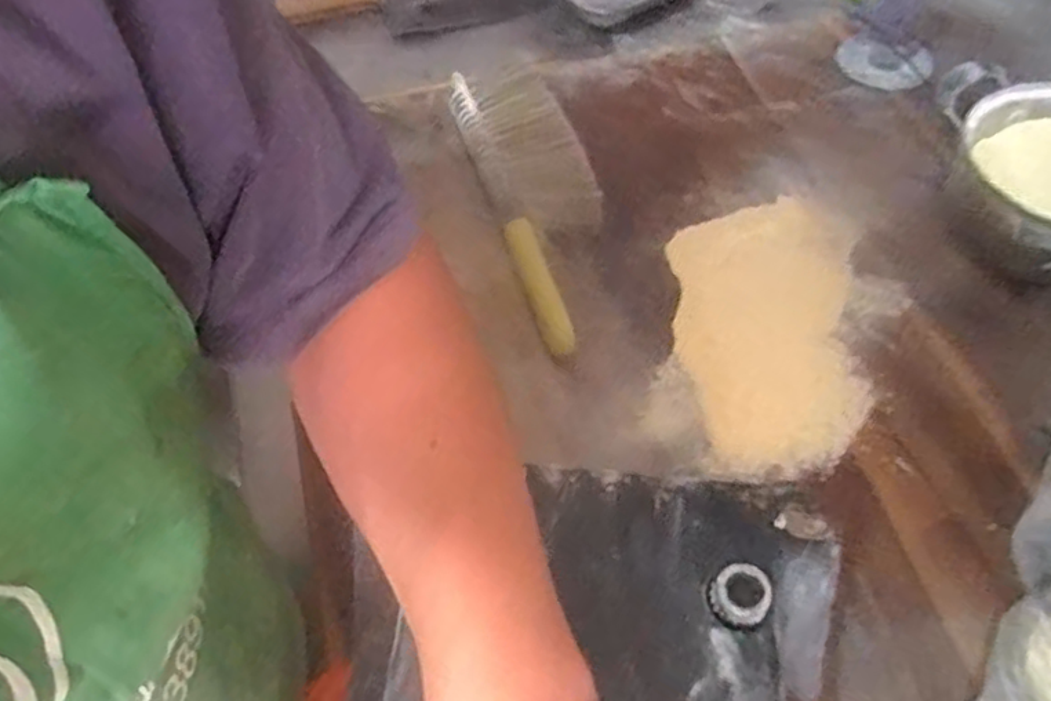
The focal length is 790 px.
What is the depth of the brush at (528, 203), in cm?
62.5
